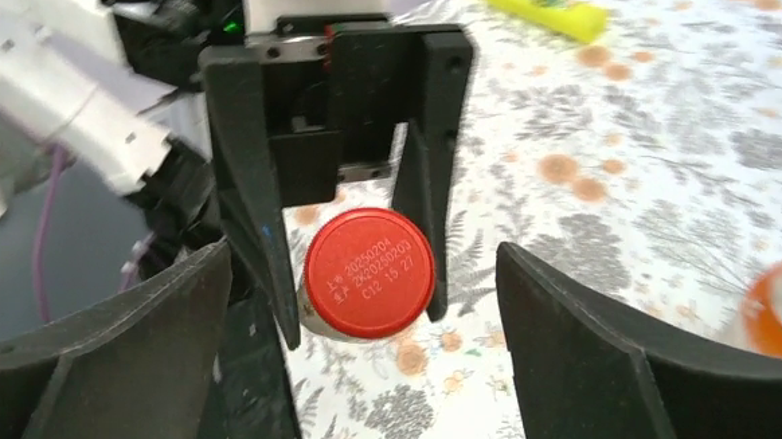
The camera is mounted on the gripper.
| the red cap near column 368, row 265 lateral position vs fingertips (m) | 0.002 to the right |
